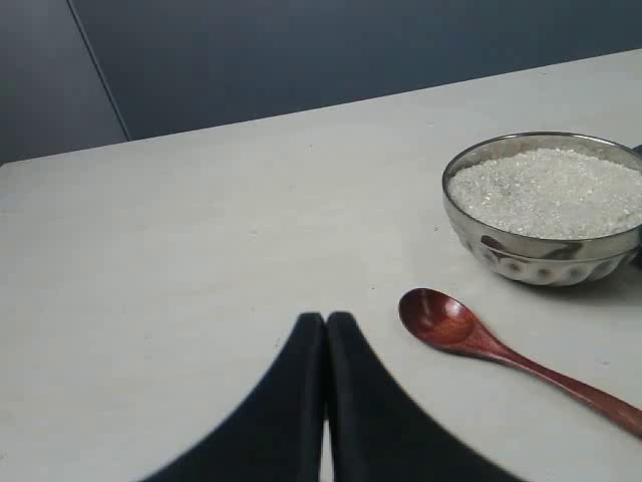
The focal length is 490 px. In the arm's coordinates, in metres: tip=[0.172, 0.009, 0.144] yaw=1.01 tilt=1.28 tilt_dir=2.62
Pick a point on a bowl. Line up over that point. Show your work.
Bowl: pixel (529, 260)
Where the gripper would land: below the picture
Error right in the picture ~ 0.112 m
Error up in the picture ~ 0.149 m
Picture right, in the arm's axes = (cos(yaw), sin(yaw)) = (cos(1.01), sin(1.01)) = (0.532, 0.847)
Picture up, in the arm's axes = (-sin(yaw), cos(yaw)) = (-0.847, 0.532)
Move = error right * picture right + error up * picture up = 0.112 * (0.532, 0.847) + 0.149 * (-0.847, 0.532) = (-0.067, 0.174) m
Target = tip + move = (0.172, 0.009) + (-0.067, 0.174) = (0.105, 0.183) m
Distance to move = sqrt((-0.067)**2 + 0.174**2) = 0.186 m
Lined up before the move (within 0.02 m)? 0.186 >= 0.02, so no
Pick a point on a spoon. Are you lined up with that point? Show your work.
Spoon: pixel (431, 315)
Where the gripper would land: below the picture
Error right in the picture ~ 0.055 m
Error up in the picture ~ 0.151 m
Picture right, in the arm's axes = (cos(yaw), sin(yaw)) = (cos(1.01), sin(1.01)) = (0.532, 0.847)
Picture up, in the arm's axes = (-sin(yaw), cos(yaw)) = (-0.847, 0.532)
Move = error right * picture right + error up * picture up = 0.055 * (0.532, 0.847) + 0.151 * (-0.847, 0.532) = (-0.099, 0.127) m
Target = tip + move = (0.172, 0.009) + (-0.099, 0.127) = (0.073, 0.136) m
Distance to move = sqrt((-0.099)**2 + 0.127**2) = 0.161 m
Lined up (within 0.02 m)? 0.161 >= 0.02, so no
